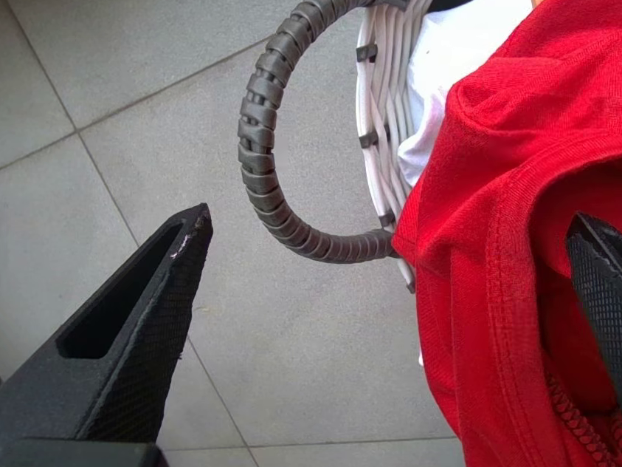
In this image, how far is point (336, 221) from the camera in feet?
2.159

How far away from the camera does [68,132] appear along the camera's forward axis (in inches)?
29.15

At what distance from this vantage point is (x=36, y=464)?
6.3cm

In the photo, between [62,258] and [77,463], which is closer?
[77,463]

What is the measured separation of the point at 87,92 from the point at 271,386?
52.7 cm

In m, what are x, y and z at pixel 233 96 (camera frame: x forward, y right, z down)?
(0.629, -0.098, -0.176)

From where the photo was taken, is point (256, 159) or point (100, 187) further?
point (100, 187)

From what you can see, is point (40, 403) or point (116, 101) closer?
point (40, 403)

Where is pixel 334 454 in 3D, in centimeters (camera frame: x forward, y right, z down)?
(81.1, 4.1, 37.6)

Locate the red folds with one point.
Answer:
(613, 119)

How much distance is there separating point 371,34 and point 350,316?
0.542 meters

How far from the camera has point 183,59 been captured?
628mm

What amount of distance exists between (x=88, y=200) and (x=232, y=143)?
28.0cm

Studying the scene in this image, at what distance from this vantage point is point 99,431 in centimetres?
7.1

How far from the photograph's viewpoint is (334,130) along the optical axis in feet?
1.982

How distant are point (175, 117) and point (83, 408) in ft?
2.100

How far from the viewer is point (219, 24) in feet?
1.948

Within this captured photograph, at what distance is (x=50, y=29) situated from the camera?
2.210ft
